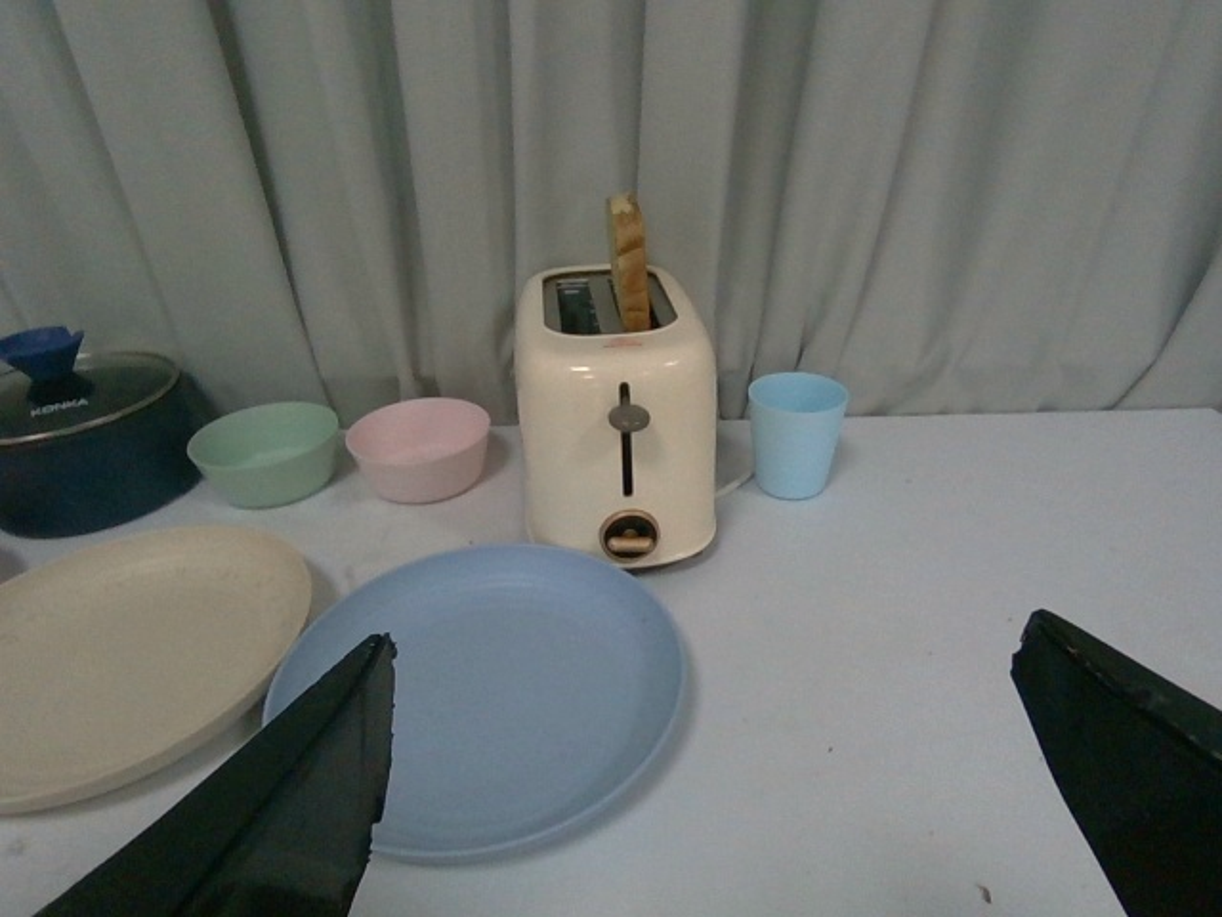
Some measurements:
- What's the grasp width for the toaster?
- 12 cm.
- Please estimate the real-world length of the toaster, taking its longest visible dimension.
- 18 cm.
- depth of the beige plate at (142, 640)
- 47 cm.
